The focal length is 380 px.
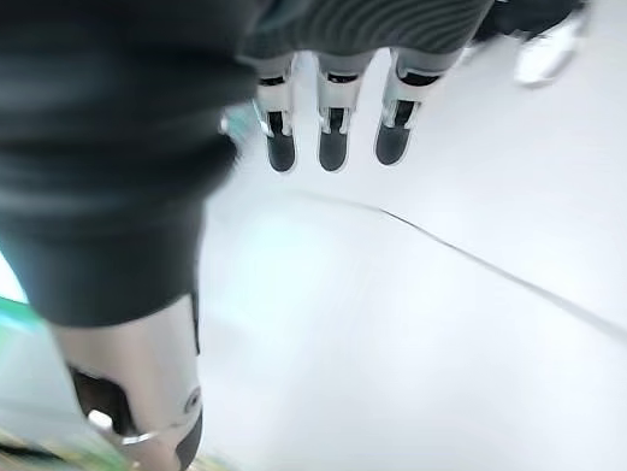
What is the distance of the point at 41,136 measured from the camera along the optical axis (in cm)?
4.6

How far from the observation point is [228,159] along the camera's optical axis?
62mm

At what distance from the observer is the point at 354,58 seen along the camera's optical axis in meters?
0.127

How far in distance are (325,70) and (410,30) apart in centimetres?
6.2

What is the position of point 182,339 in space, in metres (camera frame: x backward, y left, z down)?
(-0.075, 0.027, 0.021)

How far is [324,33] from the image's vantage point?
0.267 ft

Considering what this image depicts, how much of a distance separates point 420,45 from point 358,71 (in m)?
0.053

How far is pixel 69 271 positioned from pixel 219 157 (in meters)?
0.029

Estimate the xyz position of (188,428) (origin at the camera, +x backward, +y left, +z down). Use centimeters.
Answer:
(-9.0, 3.1, 4.8)

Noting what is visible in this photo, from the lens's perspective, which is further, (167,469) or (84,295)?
(167,469)

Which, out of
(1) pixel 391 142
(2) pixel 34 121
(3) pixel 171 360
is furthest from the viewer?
(1) pixel 391 142

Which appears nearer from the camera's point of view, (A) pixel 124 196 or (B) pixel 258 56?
(A) pixel 124 196

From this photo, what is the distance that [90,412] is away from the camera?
77 millimetres

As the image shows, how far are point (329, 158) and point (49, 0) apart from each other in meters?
0.168

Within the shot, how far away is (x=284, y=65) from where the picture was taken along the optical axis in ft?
0.439

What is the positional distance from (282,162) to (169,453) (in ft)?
0.475

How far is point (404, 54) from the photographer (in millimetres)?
112

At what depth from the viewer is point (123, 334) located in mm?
64

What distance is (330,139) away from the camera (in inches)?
7.36

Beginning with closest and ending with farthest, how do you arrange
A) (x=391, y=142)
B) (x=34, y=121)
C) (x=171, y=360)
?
(x=34, y=121) → (x=171, y=360) → (x=391, y=142)

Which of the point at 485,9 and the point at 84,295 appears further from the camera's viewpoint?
the point at 485,9

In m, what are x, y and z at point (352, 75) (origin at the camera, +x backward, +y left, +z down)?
(-0.144, -0.014, -0.058)
